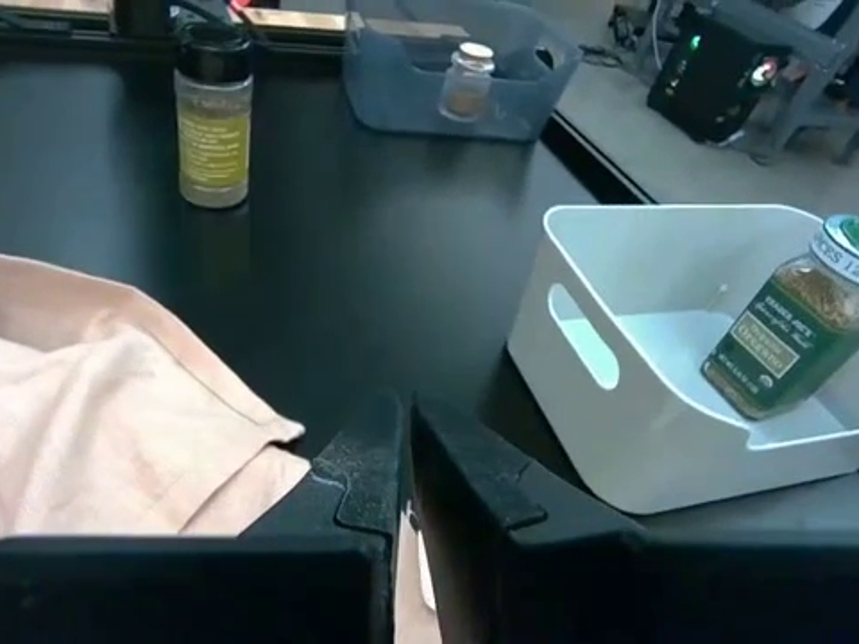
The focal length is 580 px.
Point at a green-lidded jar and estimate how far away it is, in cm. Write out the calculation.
Location: (831, 296)
Endpoints: (773, 272), (854, 353)
Apparent span = sqrt((854 - 773)**2 + (353 - 272)**2) = 115 px
Actual span ~ 5.6 cm
Depth = focal length * actual span / apparent span = 580 * 5.6 / 115 = 28.2 cm
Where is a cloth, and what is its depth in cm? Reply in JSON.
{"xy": [18, 408], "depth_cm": 21.9}
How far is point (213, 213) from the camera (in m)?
0.385
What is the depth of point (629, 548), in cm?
3.9
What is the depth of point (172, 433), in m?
0.238
